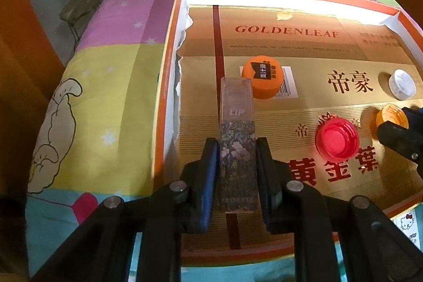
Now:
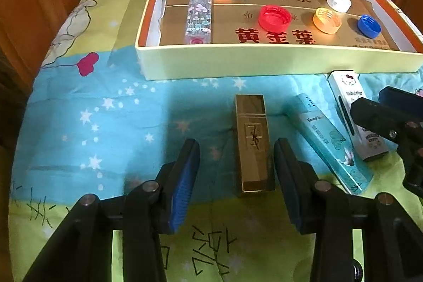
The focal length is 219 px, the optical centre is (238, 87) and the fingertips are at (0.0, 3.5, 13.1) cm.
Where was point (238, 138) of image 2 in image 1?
out of view
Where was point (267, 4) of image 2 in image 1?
[326, 109]
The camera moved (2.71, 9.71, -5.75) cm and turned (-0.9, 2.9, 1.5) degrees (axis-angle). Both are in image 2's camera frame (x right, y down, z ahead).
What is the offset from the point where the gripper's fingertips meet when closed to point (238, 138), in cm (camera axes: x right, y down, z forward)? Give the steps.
Same point in image 1: out of view, so can't triangulate
Depth: about 11.7 cm
Right of the camera = (x - centre x) * depth / focal length = (238 - 238) * 11.7 / 219 = 0.0 cm
Down from the camera = (y - centre y) * depth / focal length = (138 - 87) * 11.7 / 219 = 2.7 cm
Offset = (right, down, depth) - fingertips = (0.0, 2.7, 11.7) - (0.0, 3.5, 13.1) = (0.0, -0.8, -1.4) cm
Between the fingers? maybe
